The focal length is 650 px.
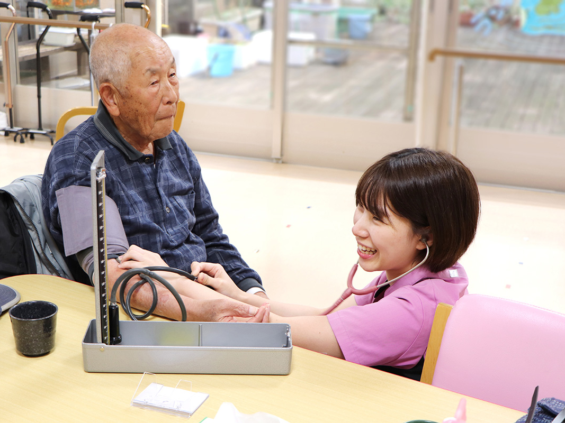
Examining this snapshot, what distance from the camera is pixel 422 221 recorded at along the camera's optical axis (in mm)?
1260

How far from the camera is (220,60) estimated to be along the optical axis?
5231 mm

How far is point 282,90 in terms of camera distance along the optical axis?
4692 mm

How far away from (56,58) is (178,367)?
394 centimetres

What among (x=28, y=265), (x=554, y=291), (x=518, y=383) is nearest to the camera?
(x=518, y=383)

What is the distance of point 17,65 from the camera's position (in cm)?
437

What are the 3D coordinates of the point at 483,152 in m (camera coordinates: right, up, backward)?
(1.37, 0.40, -4.42)

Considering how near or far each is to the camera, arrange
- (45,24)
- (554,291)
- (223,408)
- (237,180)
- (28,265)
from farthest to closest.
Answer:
(237,180), (45,24), (554,291), (28,265), (223,408)

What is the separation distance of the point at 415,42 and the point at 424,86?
578 millimetres

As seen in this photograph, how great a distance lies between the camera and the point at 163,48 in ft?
5.25

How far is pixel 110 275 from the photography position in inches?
53.3

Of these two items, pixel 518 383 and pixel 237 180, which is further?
pixel 237 180

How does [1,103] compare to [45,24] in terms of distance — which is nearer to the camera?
[45,24]

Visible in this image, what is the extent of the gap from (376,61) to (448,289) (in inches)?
153

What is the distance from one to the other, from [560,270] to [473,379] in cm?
217

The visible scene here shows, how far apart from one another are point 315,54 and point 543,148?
1785 millimetres

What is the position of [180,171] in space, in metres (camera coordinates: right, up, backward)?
(-0.28, 0.11, -1.76)

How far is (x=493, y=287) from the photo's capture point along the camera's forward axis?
2.86 meters

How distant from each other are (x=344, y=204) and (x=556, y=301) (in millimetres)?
1468

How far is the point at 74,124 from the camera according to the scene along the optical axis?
4.47 meters

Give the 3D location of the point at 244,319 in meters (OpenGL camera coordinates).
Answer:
(-0.07, -0.21, -1.23)

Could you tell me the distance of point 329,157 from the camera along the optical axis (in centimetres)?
468

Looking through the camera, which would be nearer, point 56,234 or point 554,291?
point 56,234
